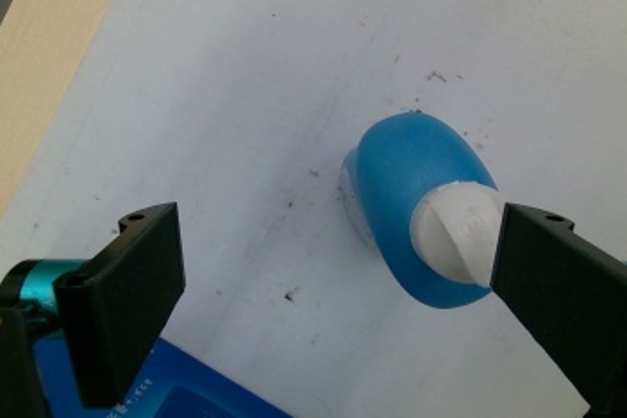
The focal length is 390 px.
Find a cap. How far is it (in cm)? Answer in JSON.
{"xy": [454, 234], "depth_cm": 11.8}
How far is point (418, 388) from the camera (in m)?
0.316
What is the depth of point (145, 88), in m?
0.317
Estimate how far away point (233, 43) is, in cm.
31.2
